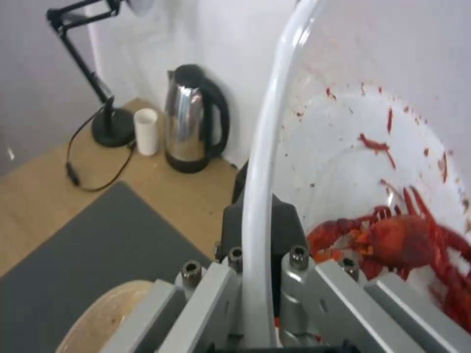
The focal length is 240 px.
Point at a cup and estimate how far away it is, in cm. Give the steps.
Location: (146, 131)
Endpoints: (135, 132), (157, 131)
Size in the image = √((157 - 135)² + (132 - 131)²) = 22 px
Real size ≈ 6.9 cm
Depth = focal length · real size / size in the image = 240 · 6.9 / 22 = 75.3 cm
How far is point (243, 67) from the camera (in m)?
0.647
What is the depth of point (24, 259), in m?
0.538
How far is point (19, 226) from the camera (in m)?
0.581
